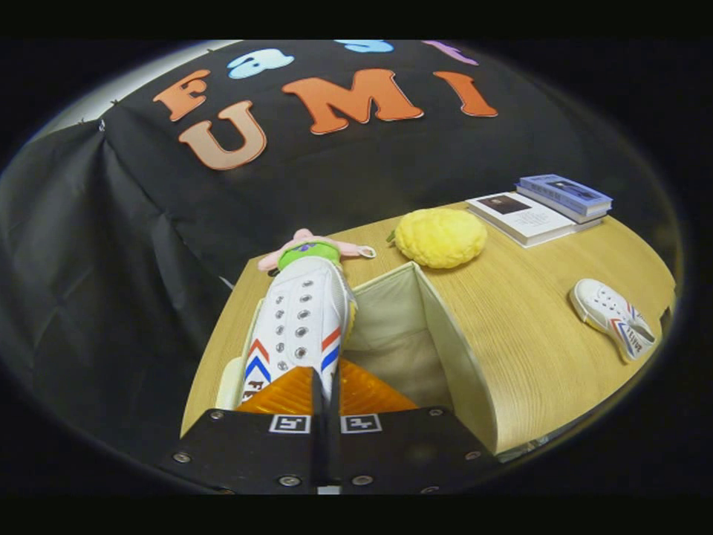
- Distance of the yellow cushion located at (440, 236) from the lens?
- 39.0cm
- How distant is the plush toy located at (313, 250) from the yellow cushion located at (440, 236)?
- 24.0cm
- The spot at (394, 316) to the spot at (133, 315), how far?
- 84.2cm
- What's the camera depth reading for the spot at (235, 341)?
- 42.0cm
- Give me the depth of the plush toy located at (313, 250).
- 46.8cm
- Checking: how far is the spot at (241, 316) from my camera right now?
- 49.1cm
